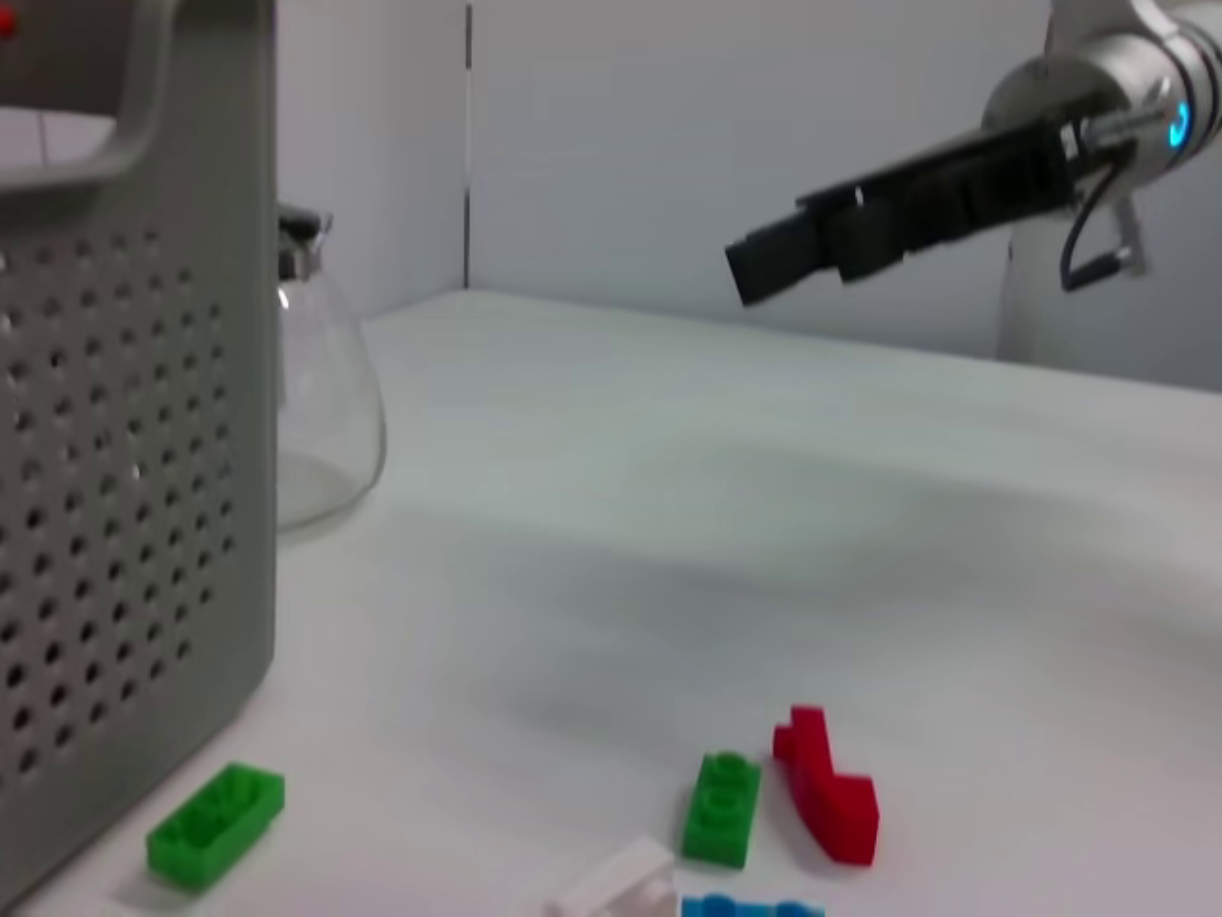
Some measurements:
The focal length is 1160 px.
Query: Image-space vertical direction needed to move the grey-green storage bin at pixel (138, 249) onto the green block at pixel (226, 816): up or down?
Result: down
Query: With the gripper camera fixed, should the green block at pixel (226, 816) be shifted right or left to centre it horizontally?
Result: right
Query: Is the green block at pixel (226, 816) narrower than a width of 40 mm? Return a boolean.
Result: true
